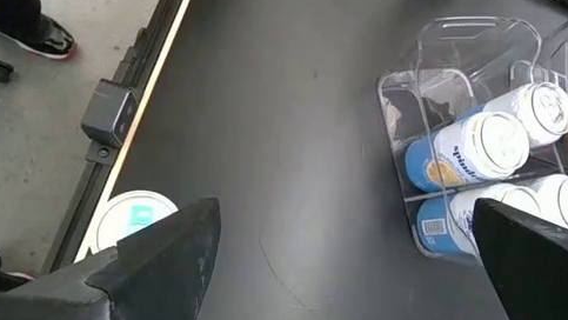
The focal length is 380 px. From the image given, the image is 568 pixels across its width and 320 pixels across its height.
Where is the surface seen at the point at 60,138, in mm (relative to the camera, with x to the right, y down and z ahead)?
(-636, -63, 1122)

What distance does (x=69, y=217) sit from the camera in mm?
354

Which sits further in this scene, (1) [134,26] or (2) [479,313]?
(1) [134,26]

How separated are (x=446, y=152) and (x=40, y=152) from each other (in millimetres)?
1116

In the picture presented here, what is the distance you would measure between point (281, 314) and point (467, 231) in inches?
7.74

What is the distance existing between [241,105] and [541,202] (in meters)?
0.313

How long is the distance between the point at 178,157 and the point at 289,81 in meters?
0.150

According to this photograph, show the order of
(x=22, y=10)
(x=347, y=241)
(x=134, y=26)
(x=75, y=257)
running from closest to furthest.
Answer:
(x=75, y=257)
(x=347, y=241)
(x=22, y=10)
(x=134, y=26)

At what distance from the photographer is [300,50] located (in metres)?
0.450

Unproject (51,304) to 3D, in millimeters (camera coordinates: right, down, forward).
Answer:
(-29, 18, 49)

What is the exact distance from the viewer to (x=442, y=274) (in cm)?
43.8

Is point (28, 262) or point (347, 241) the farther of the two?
point (28, 262)

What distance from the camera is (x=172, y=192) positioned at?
0.376 meters

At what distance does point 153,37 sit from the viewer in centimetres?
40.3

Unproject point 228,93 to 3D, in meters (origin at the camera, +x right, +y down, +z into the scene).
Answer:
(-0.059, -0.072, 0.413)

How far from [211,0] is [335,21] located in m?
0.153

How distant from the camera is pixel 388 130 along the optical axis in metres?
0.456

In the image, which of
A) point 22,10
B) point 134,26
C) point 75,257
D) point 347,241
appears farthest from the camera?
point 134,26

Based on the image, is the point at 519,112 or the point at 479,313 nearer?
the point at 519,112

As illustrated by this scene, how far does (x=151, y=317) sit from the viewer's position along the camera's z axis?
2.82 inches

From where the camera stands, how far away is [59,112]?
113.6cm

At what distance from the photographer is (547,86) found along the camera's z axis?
37.3cm

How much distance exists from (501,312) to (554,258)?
463 mm
